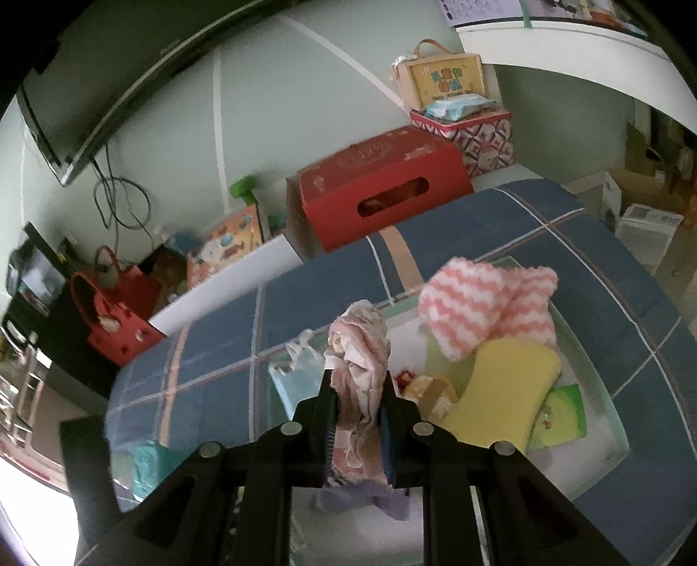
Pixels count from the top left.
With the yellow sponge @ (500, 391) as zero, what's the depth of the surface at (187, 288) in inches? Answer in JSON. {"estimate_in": 15.2}
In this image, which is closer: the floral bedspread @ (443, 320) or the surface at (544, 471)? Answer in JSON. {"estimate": null}
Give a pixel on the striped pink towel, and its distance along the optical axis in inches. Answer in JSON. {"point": [482, 304], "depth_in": 7.4}
